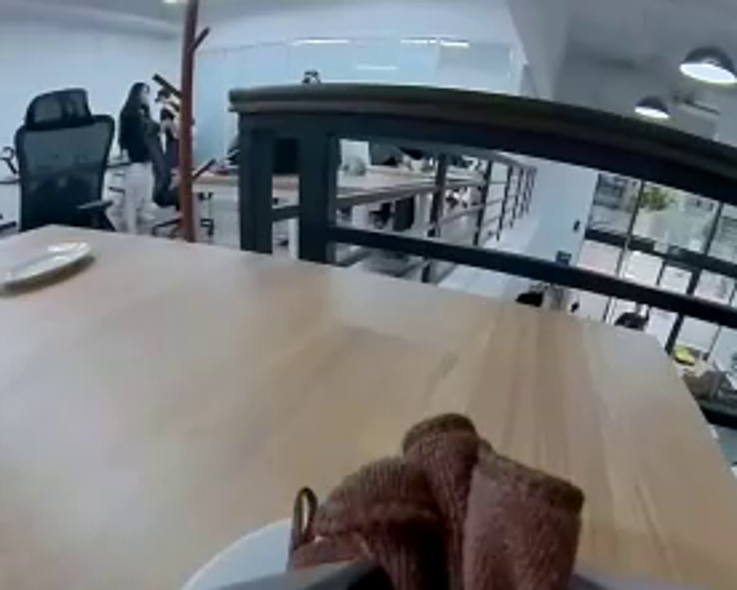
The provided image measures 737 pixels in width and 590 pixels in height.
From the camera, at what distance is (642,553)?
160 millimetres

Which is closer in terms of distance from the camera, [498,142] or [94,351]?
[94,351]

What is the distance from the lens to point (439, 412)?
0.939 ft

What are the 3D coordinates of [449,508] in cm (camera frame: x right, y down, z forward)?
(1.9, 5.4, 9.0)

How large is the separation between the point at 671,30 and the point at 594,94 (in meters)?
1.608

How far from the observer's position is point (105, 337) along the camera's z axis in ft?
1.221

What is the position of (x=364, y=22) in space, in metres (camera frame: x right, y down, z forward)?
(-0.143, -3.235, 4.480)

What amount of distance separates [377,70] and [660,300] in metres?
4.945

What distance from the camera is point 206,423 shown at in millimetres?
265

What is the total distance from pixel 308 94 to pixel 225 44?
18.701 ft

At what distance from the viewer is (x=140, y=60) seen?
5.010 metres

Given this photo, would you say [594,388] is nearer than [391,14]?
Yes

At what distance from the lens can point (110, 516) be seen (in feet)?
0.606

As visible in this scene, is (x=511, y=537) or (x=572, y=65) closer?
(x=511, y=537)

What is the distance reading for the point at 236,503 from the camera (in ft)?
0.660

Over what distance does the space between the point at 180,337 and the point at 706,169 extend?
2.032 ft

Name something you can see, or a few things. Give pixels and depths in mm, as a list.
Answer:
- brown cloth (465, 569): 81 mm

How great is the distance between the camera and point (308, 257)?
76.2cm
